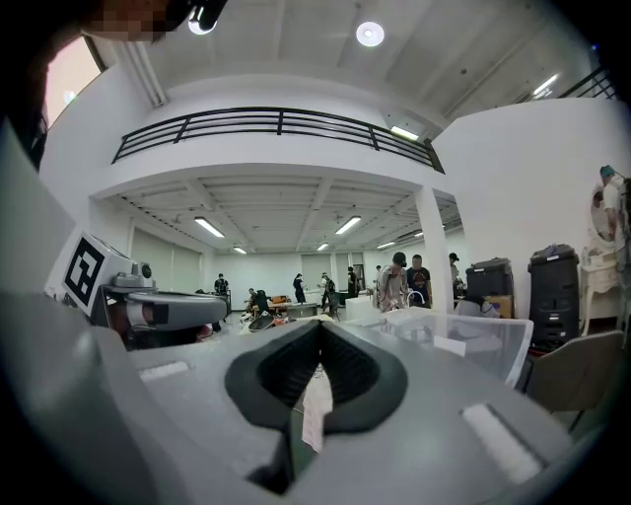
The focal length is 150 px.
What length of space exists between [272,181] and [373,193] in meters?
1.840

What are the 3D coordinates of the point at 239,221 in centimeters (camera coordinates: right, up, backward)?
(-193.2, 65.9, -330.1)

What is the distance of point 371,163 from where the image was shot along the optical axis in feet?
5.794

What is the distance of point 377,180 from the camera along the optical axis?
187.6 cm

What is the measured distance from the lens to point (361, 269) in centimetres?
547.9

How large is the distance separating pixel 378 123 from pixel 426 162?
1338mm

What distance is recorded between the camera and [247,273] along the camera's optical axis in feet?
17.283

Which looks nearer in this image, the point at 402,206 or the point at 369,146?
the point at 369,146

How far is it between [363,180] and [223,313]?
6.995ft

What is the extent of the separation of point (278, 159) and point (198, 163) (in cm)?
91.3

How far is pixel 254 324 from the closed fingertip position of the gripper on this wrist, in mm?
2195

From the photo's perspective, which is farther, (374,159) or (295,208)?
(295,208)

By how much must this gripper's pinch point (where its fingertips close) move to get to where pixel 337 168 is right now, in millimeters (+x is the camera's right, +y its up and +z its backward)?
(220, 998, -1509)

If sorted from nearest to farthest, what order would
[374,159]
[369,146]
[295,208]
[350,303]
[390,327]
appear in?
[390,327]
[374,159]
[369,146]
[295,208]
[350,303]

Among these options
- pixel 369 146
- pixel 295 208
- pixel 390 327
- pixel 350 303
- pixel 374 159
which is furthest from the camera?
pixel 350 303

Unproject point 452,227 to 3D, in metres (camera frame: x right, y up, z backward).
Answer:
(4.444, 0.720, -4.008)

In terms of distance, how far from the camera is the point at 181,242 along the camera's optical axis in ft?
11.561

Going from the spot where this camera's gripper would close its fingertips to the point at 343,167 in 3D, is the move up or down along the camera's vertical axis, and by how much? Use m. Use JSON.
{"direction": "up", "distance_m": 1.023}

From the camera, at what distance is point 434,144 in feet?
7.859

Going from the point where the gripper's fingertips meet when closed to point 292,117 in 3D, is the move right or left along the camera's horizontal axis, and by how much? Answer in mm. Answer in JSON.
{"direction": "left", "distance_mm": 408}

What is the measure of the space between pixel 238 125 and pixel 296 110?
36.95 inches

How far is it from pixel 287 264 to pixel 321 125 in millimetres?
4660

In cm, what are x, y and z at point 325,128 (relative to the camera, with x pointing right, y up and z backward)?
(9.9, 186.5, -194.8)

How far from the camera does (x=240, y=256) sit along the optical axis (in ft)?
17.448

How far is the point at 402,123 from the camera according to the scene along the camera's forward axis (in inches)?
161.45

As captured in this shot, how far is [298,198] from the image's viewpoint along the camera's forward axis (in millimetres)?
2690
